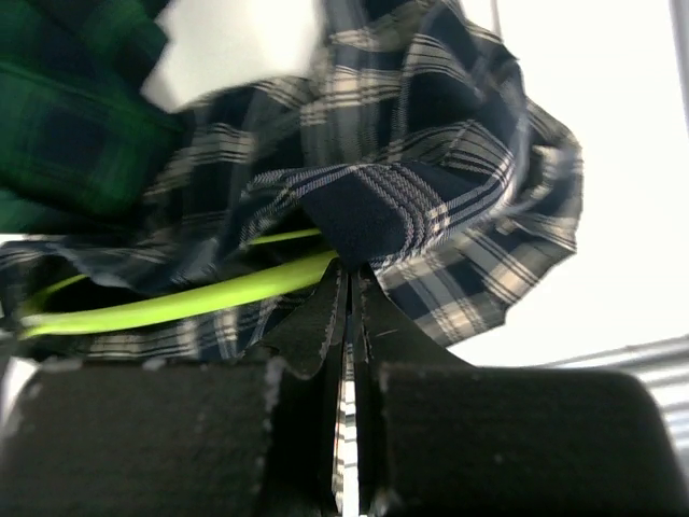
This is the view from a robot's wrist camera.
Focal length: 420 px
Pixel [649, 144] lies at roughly 44.3 cm from the camera.
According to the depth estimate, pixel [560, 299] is 44.8 cm from the camera.
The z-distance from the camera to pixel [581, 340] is 44.7 cm.
